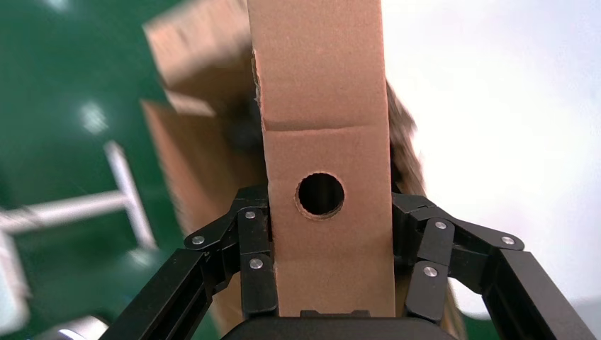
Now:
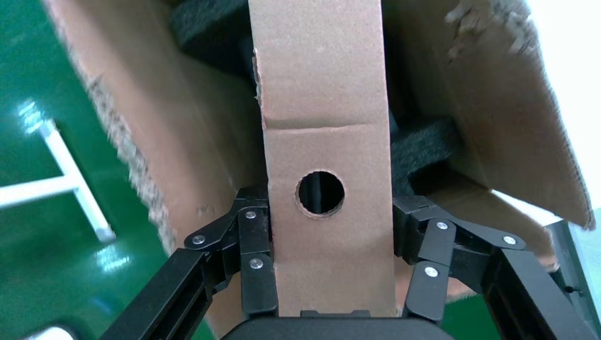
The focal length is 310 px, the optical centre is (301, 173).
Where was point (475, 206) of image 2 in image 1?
hidden
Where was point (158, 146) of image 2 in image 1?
hidden
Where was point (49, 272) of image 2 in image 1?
[95, 266]
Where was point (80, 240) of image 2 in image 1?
[123, 244]
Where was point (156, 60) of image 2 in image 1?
[212, 167]
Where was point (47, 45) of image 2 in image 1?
[121, 82]
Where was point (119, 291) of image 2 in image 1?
hidden
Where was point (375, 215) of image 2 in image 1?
moved
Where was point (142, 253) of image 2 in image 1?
hidden
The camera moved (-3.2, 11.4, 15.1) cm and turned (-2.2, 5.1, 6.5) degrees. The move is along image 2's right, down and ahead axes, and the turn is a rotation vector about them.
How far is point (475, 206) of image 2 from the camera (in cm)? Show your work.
Same point in image 1: hidden, so can't triangulate
Estimated depth ≈ 33.3 cm
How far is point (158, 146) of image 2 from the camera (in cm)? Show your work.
Same point in image 1: hidden, so can't triangulate
Estimated depth ≈ 28.3 cm
